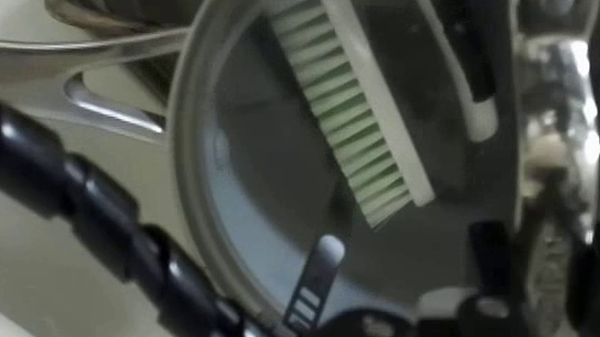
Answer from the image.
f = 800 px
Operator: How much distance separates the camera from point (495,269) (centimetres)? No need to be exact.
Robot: 14
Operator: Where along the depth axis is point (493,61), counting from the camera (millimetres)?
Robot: 271
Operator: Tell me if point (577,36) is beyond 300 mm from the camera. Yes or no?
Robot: No
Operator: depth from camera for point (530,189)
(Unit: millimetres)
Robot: 152
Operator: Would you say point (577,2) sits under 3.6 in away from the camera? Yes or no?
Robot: No
